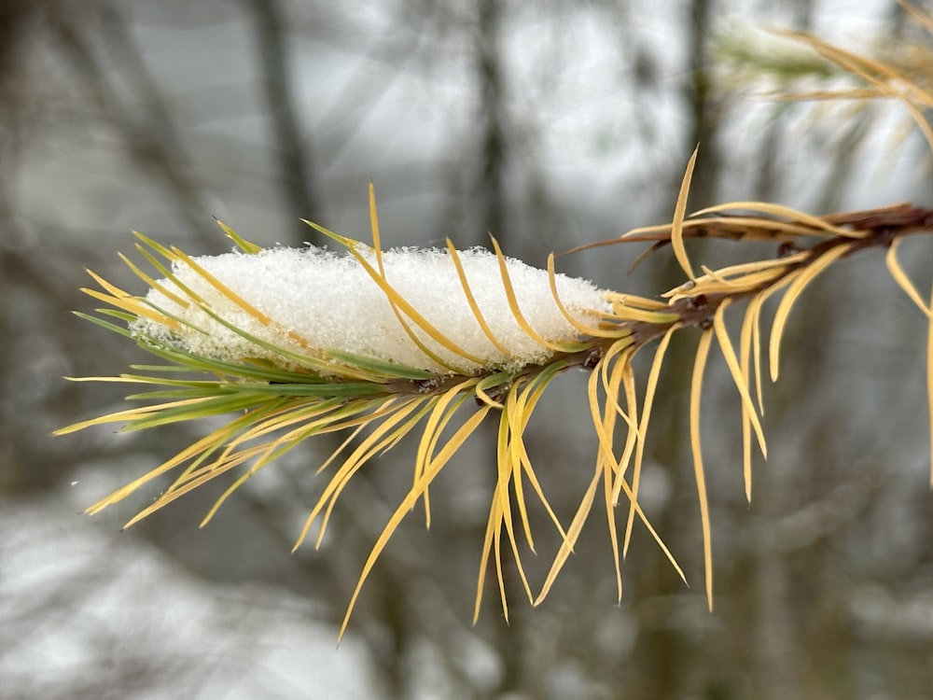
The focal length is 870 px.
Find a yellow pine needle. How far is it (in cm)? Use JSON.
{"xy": [701, 468], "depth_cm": 9.9}
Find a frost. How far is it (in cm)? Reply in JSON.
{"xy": [367, 311], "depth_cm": 9.7}
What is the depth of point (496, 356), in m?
0.099
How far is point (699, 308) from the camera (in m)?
0.099
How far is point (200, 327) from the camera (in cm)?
9.5
